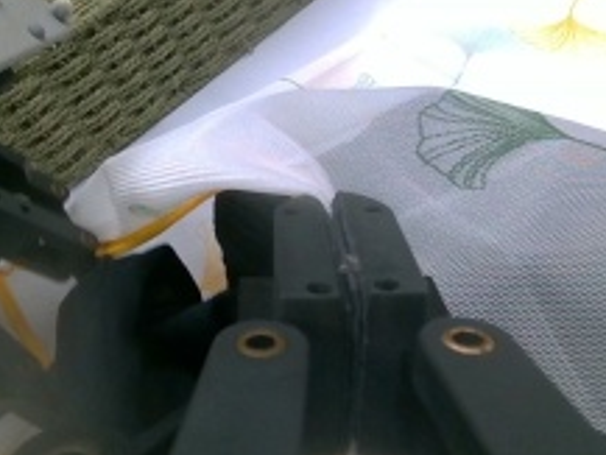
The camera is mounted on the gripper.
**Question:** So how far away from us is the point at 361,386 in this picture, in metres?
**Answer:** 0.083 metres, roughly.

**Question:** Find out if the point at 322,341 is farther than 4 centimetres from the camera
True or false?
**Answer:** True.

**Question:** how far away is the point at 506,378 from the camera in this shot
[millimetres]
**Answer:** Maybe 66 millimetres.

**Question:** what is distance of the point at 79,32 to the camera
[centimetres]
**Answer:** Looks like 29.0 centimetres.

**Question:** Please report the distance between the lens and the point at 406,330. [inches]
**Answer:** Approximately 3.2 inches.

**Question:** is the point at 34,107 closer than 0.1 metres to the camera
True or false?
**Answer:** False.

